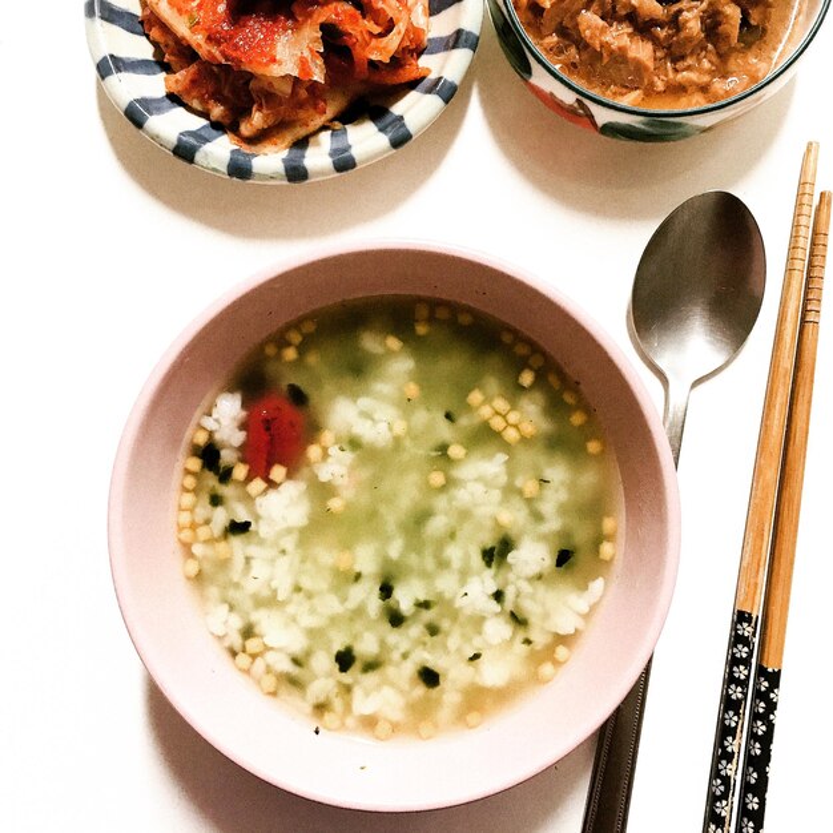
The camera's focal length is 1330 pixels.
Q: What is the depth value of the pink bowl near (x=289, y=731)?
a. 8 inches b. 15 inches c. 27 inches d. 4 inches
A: b
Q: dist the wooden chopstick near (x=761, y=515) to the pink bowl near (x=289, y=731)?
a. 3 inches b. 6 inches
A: b
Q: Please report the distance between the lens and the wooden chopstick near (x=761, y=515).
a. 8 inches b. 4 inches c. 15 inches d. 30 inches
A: c
